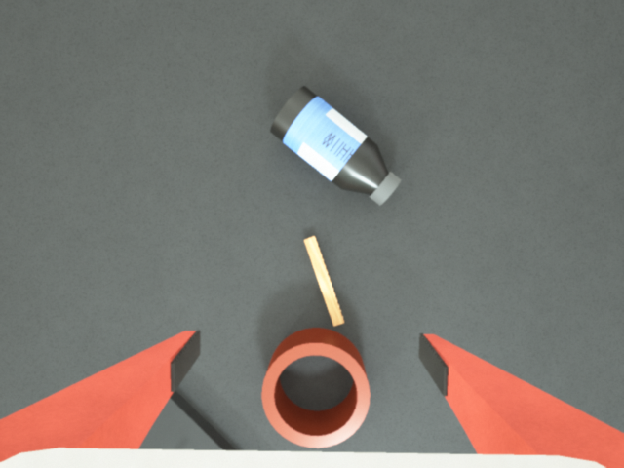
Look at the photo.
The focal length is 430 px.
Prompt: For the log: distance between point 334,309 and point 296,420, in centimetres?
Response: 11.1

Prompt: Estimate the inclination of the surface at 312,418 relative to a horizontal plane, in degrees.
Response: 90

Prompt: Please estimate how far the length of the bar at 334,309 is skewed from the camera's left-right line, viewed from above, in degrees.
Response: 71

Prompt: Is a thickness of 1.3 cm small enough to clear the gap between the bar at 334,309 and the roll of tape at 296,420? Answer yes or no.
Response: no

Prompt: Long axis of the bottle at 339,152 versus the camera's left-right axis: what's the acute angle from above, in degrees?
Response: 39

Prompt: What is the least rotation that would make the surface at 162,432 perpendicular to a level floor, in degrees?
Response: 90

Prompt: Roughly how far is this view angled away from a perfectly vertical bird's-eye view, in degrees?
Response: 5

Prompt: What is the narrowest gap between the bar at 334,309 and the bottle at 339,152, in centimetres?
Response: 5.3

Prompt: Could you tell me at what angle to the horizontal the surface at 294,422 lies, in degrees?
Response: 90

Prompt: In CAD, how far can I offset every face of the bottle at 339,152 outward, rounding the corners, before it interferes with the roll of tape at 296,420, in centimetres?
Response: 13.3

